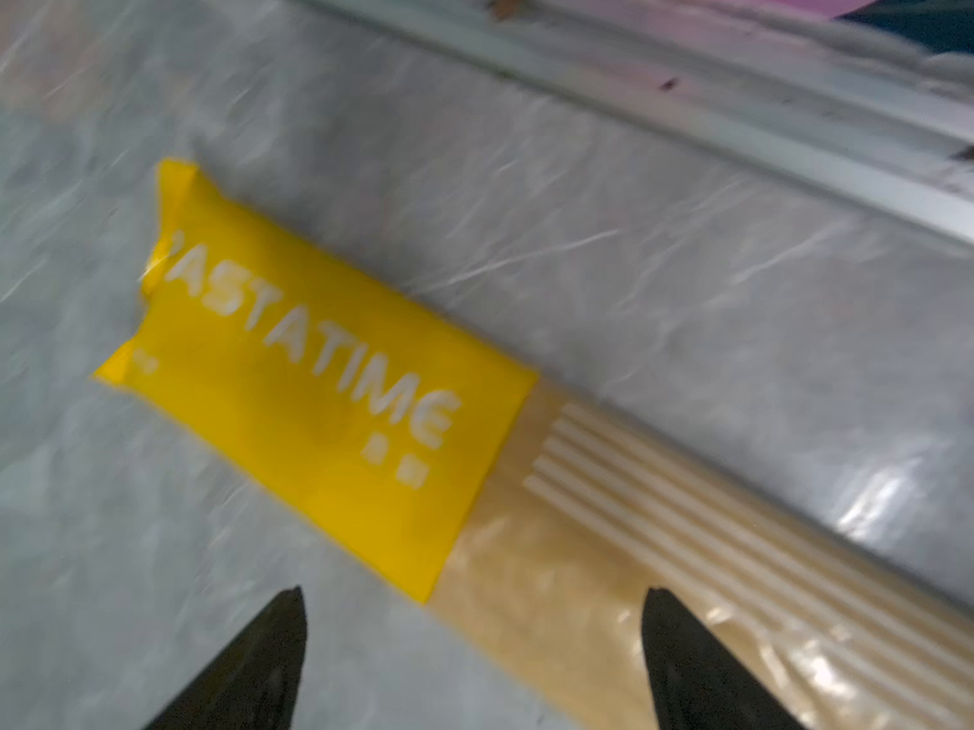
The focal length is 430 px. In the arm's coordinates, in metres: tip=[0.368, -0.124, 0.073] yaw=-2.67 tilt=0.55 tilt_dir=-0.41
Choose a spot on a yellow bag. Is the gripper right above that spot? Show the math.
Yellow bag: at (513, 504)
Going straight down, the gripper lands at: (508, 543)
Gap right in the picture ≈ 0.002 m
Gap up in the picture ≈ 0.010 m
Picture right, in the arm's axes = (cos(yaw), sin(yaw)) = (cos(-2.67), sin(-2.67)) = (-0.891, -0.454)
Picture up, in the arm's axes = (-sin(yaw), cos(yaw)) = (0.454, -0.891)
Move = gap right · picture right + gap up · picture up = 0.002 · (-0.891, -0.454) + 0.010 · (0.454, -0.891) = (0.003, -0.010) m
New position = tip + move = (0.368, -0.124) + (0.003, -0.010) = (0.371, -0.134) m
Distance to move = √(0.003² + (-0.010)²) = 0.010 m
Lined up (within 0.02 m)? 0.010 < 0.02, so yes
